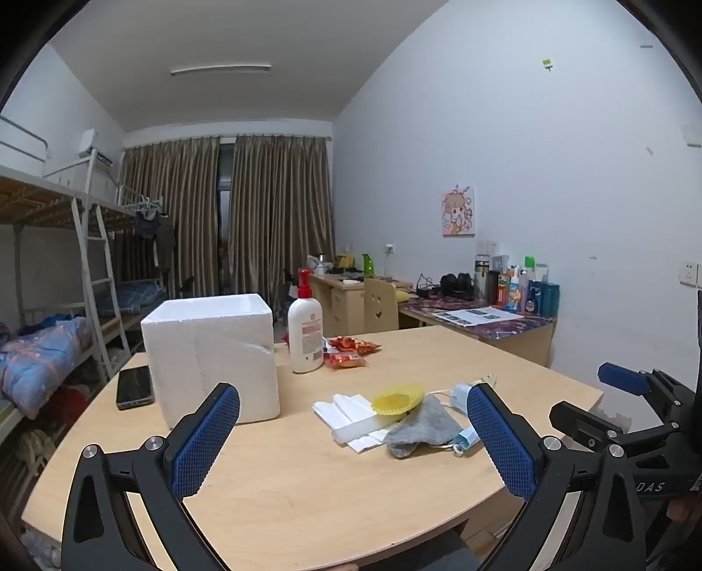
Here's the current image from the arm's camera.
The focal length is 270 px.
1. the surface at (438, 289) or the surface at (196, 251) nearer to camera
the surface at (438, 289)
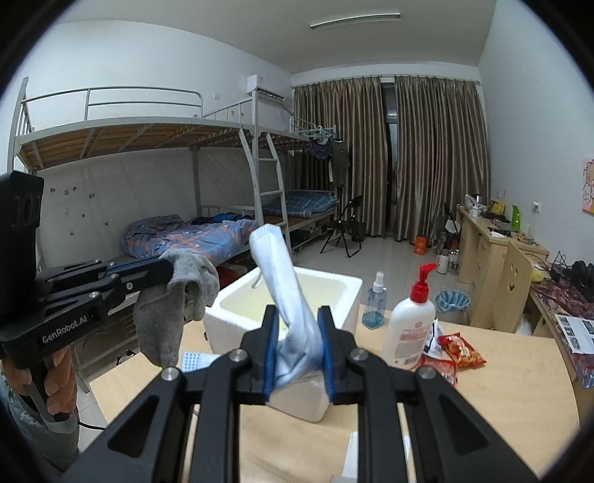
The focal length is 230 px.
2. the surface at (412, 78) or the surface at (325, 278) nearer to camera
the surface at (325, 278)
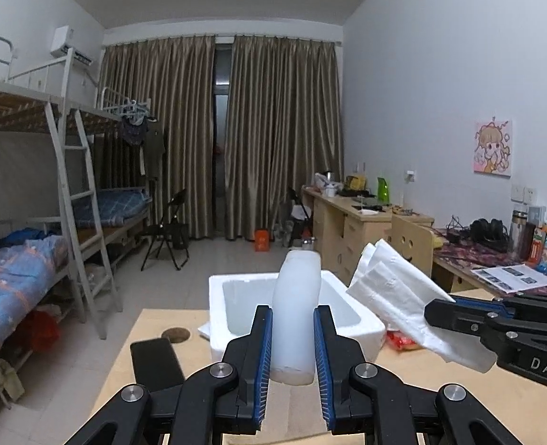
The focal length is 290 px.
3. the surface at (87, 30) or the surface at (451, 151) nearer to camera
the surface at (451, 151)
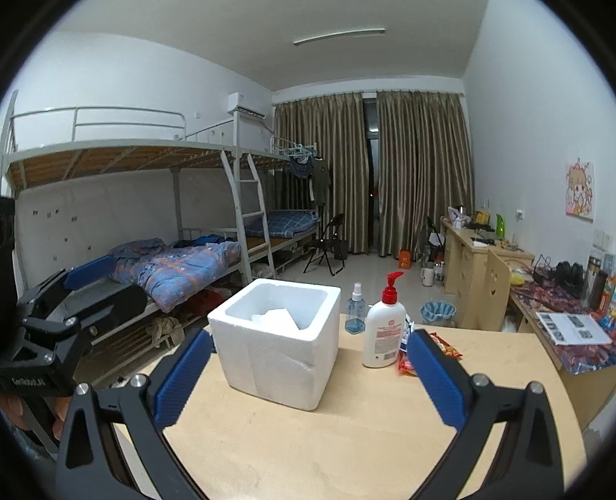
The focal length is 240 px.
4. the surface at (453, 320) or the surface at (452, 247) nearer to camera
the surface at (453, 320)
